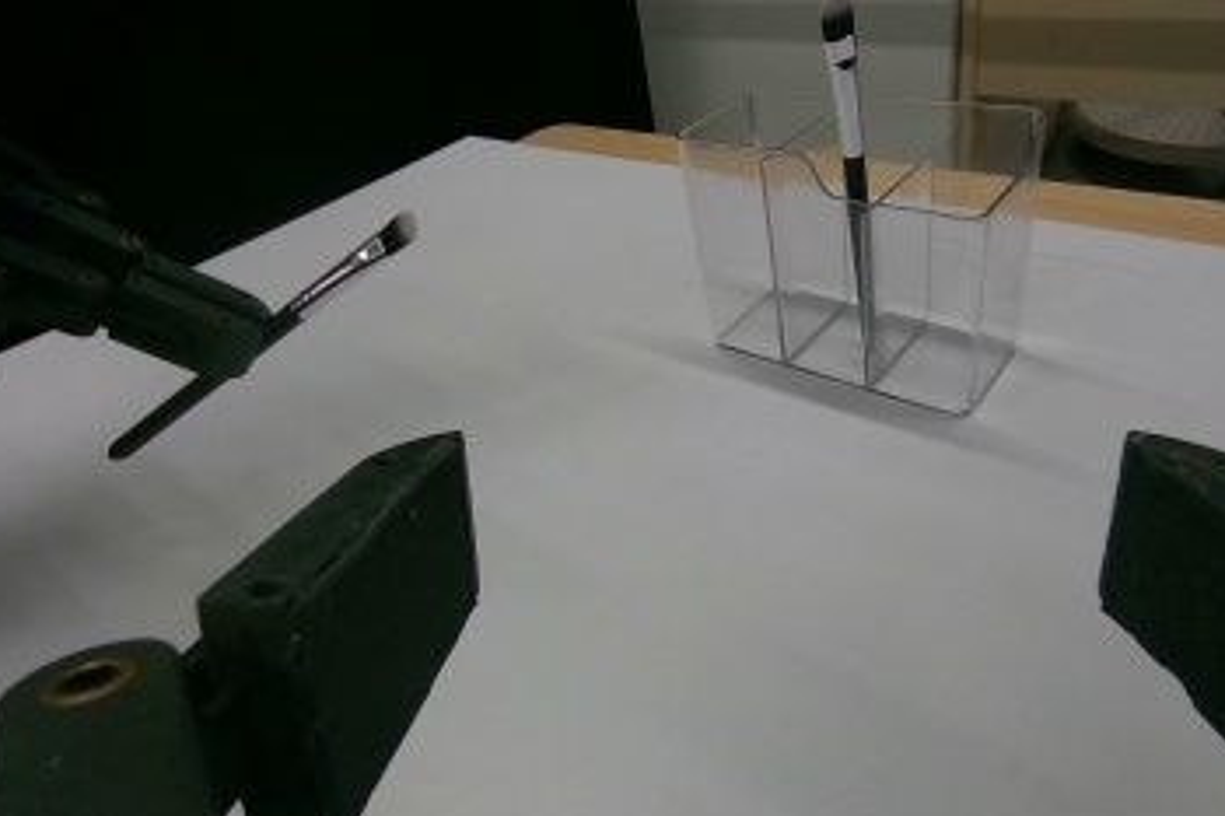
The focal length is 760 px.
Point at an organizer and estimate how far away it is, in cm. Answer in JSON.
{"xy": [918, 344], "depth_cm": 28.8}
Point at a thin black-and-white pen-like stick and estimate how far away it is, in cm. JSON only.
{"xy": [393, 236], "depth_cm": 24.6}
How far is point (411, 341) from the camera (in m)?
0.41
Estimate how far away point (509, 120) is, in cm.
161.0
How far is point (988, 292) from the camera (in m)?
0.27
